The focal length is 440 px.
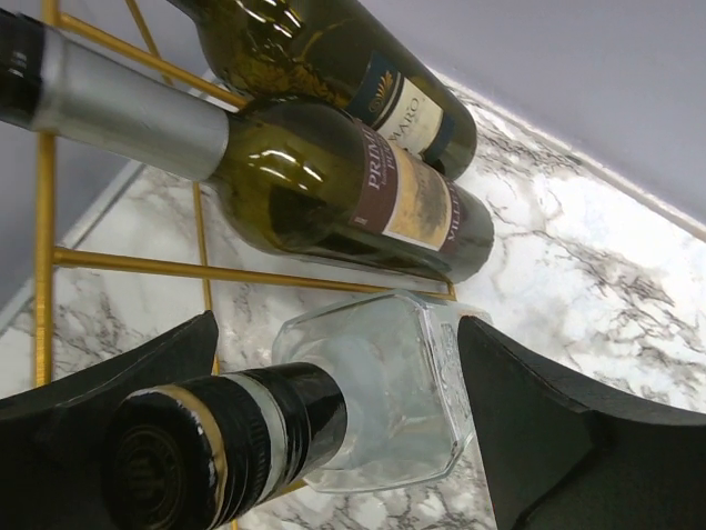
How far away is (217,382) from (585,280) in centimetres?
35.7

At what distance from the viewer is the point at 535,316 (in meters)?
0.355

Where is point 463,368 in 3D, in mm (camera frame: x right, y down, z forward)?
(37, 34, 144)

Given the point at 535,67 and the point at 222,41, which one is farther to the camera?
the point at 535,67

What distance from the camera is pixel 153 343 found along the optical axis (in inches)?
4.53

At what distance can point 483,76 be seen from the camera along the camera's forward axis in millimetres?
397

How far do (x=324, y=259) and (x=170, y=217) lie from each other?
0.632ft

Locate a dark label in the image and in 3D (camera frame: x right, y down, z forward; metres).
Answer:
[373,89], at (0.011, -0.093, 0.230)

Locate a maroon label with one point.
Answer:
[376,181]

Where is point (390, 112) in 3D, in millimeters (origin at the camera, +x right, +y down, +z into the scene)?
(21, -86, 247)

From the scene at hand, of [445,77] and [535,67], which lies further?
[445,77]

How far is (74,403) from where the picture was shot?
0.076 m

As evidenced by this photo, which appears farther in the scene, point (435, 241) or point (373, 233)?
point (435, 241)

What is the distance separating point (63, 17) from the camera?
0.492 ft

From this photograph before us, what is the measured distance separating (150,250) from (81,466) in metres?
0.287

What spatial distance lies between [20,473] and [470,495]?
1.042 ft

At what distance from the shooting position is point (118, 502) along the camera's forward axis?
8.0cm

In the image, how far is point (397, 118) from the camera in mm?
254

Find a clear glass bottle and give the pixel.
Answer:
(376,389)

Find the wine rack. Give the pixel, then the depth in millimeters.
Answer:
(44, 211), 129 millimeters

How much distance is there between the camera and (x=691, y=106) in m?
0.320
